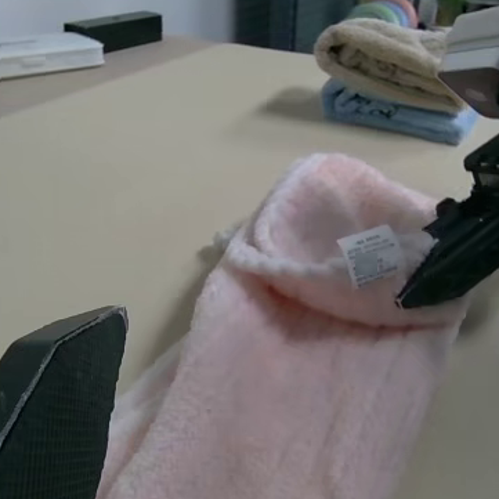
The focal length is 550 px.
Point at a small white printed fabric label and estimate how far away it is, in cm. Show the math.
Pixel: (372, 253)
Opposite edges: (365, 233), (381, 278)
Apparent size = √((381 − 365)² + (278 − 233)²) = 48 px
Actual size ≈ 2.4 cm
Distance = focal length × actual size / apparent size = 550 × 2.4 / 48 = 27.5 cm
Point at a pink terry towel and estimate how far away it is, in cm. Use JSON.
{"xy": [259, 451], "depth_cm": 19.9}
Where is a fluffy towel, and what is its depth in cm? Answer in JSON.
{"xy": [382, 60], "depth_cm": 52.1}
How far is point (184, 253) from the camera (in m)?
0.321
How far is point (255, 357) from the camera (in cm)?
22.7
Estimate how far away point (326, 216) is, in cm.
28.7
